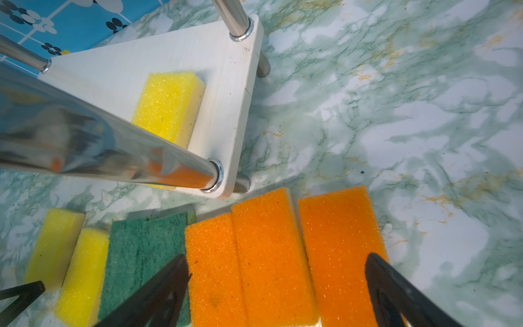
**With x increasing toward the image's left edge, which of the green sponge near (146,242) or the orange sponge near (342,234) has the larger x?**
the green sponge

**Going left to right through the image, is the green sponge near (146,242) the first of the orange sponge near (342,234) and the green sponge near (146,242) you would count?**
yes

